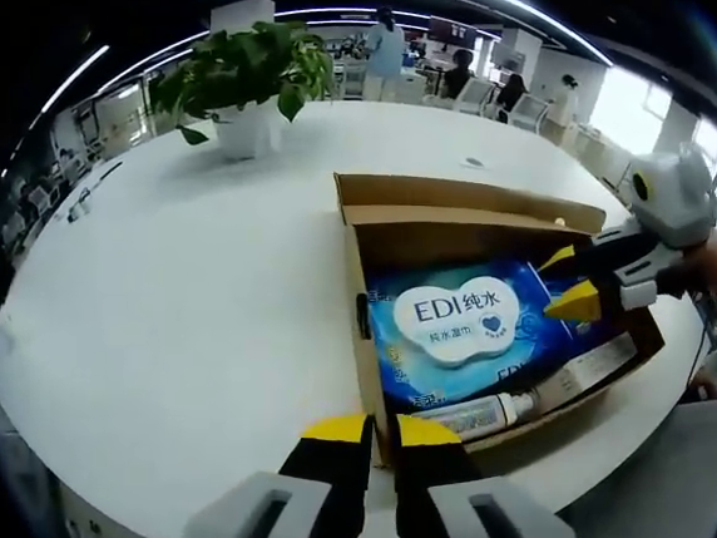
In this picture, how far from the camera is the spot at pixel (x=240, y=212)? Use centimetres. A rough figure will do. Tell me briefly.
Roughly 35 centimetres from the viewpoint.
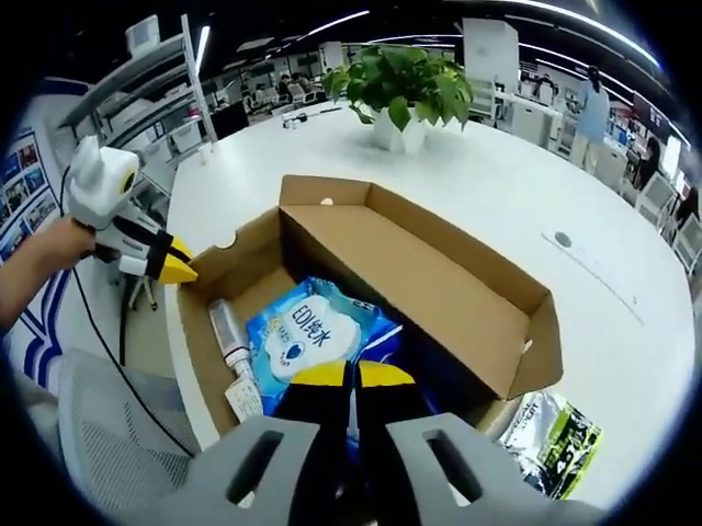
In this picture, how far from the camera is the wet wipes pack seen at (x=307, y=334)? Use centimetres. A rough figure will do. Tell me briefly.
Roughly 15 centimetres from the viewpoint.
